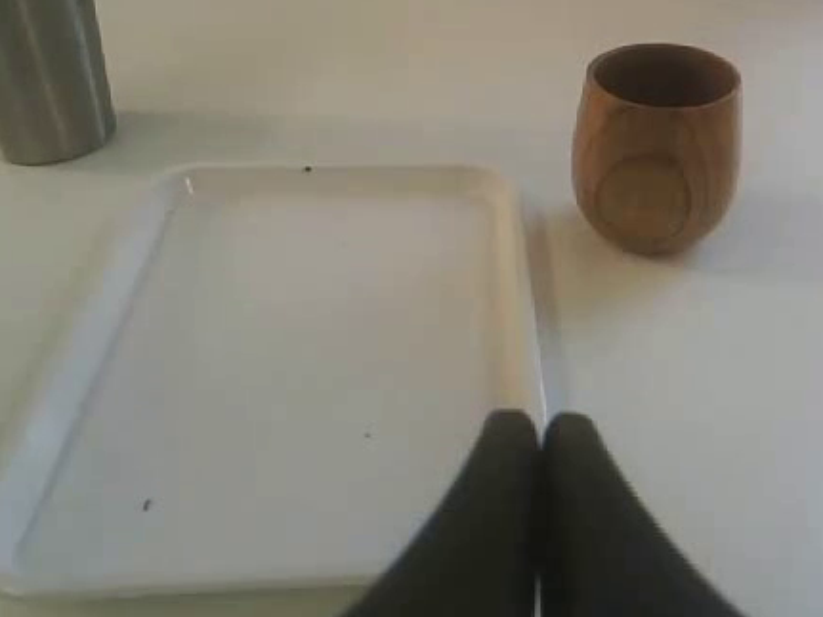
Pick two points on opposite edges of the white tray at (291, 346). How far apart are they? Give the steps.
Physical size ≈ 19.2 cm
Endpoints: (37, 382), (539, 382)
Apparent size = 539 - 37 = 502 px
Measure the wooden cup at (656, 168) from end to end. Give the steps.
Physical size ≈ 10.2 cm
Endpoints: (656, 44), (656, 253)
Apparent size = 253 - 44 = 209 px
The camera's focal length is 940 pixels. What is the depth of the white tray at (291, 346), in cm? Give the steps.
Depth = focal length * physical size / apparent size = 940 * 19.2 / 502 = 36.0 cm
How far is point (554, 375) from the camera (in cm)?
38.2
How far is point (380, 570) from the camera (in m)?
0.301
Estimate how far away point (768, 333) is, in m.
0.407
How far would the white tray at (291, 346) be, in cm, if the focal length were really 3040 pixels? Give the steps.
Depth = focal length * physical size / apparent size = 3040 * 19.2 / 502 = 116.3 cm
